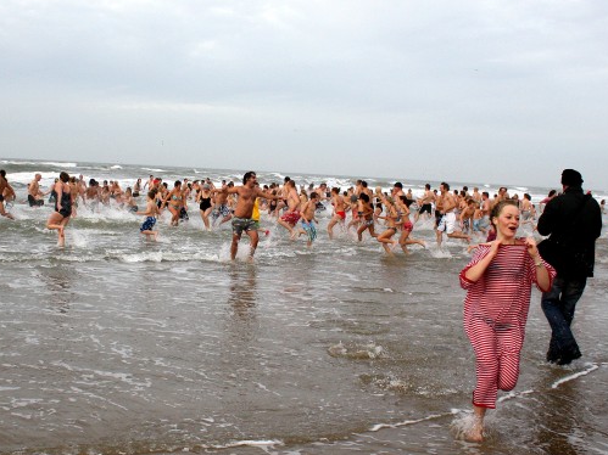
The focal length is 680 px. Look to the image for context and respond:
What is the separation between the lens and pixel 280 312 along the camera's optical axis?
26.4 feet

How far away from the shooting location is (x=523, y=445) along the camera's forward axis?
4170mm

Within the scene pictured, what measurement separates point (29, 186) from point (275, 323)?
18.5 metres

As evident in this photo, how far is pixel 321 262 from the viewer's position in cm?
1403

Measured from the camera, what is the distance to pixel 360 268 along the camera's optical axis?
13.2m

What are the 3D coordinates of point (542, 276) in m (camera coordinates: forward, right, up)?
(4.16, 1.41, -0.29)

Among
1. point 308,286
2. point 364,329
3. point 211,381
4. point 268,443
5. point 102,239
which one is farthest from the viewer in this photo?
point 102,239

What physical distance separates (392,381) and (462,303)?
4.31 meters

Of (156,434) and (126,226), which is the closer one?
(156,434)

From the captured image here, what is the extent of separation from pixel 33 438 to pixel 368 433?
1.96m

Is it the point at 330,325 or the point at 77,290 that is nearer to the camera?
the point at 330,325

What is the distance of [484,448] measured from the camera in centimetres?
410

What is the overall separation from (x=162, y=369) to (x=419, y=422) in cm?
206

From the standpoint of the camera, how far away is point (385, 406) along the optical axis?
4.75 m

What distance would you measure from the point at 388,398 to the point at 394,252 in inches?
479

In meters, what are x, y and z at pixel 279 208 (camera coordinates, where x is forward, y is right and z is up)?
(23.76, -0.87, 0.66)

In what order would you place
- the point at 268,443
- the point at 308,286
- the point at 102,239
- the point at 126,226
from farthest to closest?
the point at 126,226, the point at 102,239, the point at 308,286, the point at 268,443

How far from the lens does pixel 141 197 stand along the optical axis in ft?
116

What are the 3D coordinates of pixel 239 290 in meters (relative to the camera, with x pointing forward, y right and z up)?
(9.56, -0.92, -0.88)

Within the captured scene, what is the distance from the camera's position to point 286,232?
72.2 ft

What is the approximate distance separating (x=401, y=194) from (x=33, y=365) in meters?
12.5

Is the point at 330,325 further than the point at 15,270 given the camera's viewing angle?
No

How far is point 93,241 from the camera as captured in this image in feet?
52.0
